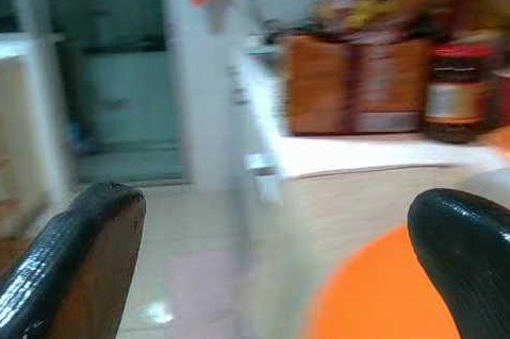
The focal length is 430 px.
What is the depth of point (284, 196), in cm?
40.9
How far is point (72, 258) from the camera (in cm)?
6.6
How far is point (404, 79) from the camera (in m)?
0.521
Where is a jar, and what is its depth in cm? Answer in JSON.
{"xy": [458, 91], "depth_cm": 48.4}
